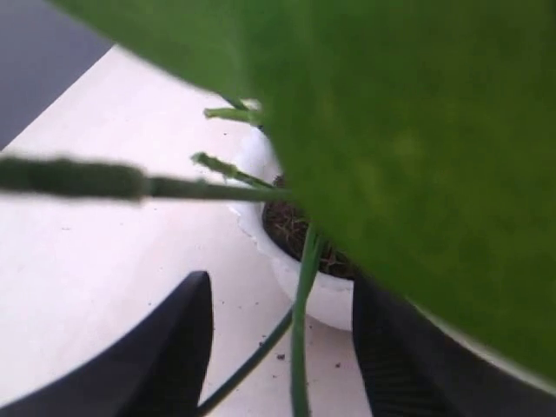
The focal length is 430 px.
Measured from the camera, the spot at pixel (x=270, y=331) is 0.233 meters away.
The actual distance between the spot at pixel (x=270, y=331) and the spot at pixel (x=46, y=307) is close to 0.130 meters.
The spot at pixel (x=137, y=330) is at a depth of 0.086 meters.
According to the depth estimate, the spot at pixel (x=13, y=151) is 0.345 meters from the camera.
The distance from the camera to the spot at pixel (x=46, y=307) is 0.247 meters.
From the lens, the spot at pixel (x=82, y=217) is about 0.294 meters away.
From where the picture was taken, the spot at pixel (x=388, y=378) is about 0.088 meters away.
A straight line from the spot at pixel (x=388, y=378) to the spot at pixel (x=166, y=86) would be 0.365 meters long.
